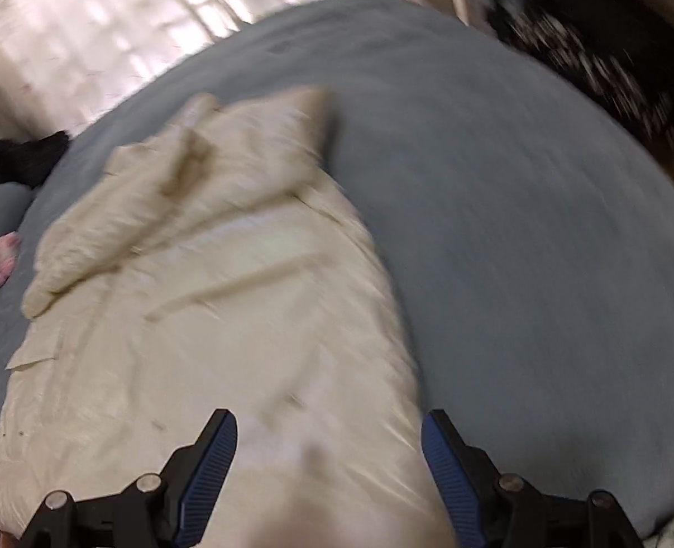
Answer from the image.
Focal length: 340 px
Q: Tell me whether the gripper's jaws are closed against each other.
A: No, the gripper's two jaws are spread apart.
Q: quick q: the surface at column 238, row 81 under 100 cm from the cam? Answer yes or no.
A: yes
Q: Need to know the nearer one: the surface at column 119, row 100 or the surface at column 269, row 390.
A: the surface at column 269, row 390
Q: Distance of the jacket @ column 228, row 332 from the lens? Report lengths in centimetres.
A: ~23.8 cm
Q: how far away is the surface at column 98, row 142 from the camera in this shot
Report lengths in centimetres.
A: ~84.4 cm
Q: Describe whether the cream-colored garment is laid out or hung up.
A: laid out flat
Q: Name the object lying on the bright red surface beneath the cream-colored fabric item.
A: The surface beneath the cream-colored garment is grayish blue, not bright red.
